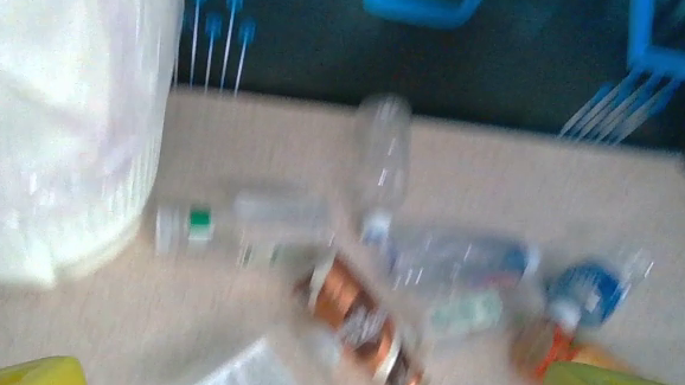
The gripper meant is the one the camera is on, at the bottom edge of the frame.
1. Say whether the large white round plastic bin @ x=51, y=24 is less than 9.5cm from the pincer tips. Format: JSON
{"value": false}
